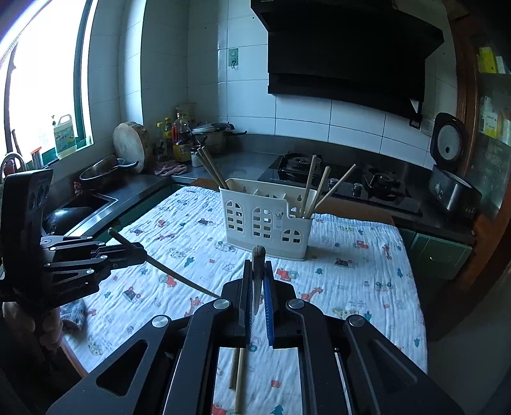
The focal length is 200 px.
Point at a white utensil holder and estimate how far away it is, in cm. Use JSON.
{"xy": [259, 211], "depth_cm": 38.0}
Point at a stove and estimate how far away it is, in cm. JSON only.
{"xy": [369, 185], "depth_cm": 79.3}
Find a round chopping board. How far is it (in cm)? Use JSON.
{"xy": [132, 140], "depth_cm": 81.6}
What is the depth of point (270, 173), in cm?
88.4
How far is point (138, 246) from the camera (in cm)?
18.3
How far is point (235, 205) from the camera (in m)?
0.40
